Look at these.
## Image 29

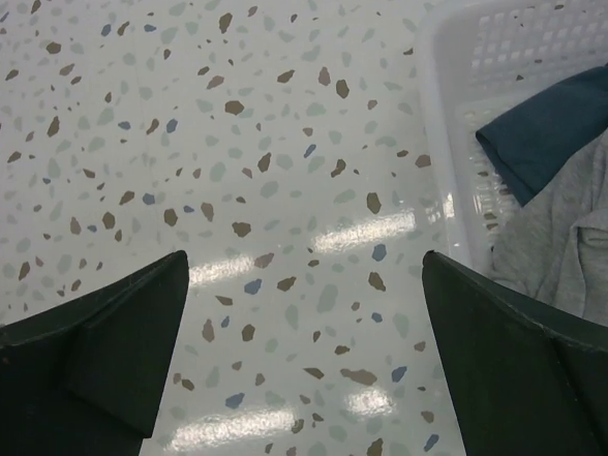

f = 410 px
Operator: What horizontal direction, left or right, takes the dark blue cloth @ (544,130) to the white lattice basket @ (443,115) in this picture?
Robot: left
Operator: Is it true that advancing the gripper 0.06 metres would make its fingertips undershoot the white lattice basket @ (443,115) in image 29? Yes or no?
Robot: yes
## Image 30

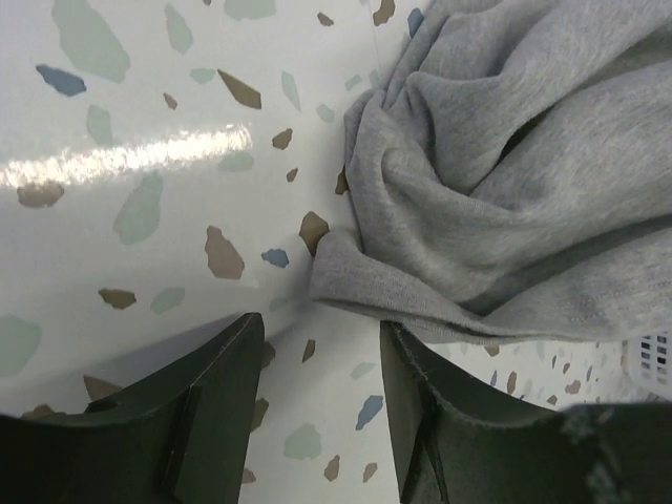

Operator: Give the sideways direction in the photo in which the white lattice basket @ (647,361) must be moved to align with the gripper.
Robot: left
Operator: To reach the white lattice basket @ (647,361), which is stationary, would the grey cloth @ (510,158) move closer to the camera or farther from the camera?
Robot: farther
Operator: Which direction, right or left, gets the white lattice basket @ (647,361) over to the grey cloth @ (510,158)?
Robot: left
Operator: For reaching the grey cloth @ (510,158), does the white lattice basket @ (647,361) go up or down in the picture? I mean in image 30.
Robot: up
